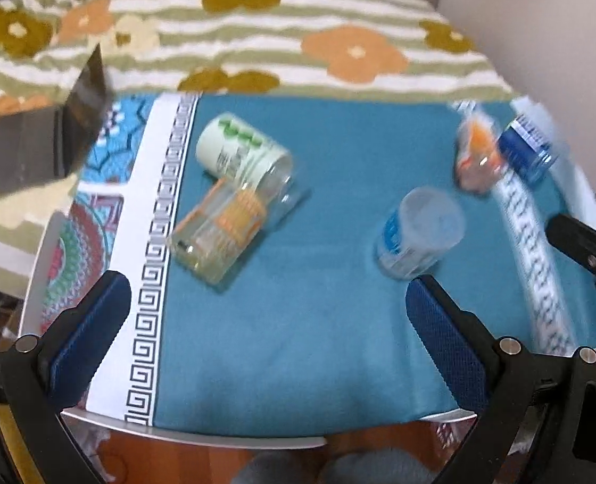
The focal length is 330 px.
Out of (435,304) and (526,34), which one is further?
(526,34)

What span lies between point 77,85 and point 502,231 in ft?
3.03

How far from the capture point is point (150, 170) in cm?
34.5

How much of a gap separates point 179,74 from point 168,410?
739mm

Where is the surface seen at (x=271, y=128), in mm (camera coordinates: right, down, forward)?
(-33, -139, 389)

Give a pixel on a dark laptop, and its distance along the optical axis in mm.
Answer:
[49,142], 572 mm

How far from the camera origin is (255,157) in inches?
11.47

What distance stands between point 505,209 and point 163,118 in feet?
1.53

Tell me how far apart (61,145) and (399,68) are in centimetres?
87.3

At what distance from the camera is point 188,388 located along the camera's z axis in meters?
0.26

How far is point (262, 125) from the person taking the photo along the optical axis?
39.1 centimetres

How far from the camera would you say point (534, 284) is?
0.33 m

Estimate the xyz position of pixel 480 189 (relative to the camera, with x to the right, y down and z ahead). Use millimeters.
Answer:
(227, -56, 359)

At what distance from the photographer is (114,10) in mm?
773

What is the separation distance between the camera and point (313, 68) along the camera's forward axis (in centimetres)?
72.5

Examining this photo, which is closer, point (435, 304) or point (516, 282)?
point (435, 304)

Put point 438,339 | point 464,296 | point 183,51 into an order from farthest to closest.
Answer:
point 183,51 > point 464,296 > point 438,339

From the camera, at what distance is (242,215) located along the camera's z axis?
0.28 meters
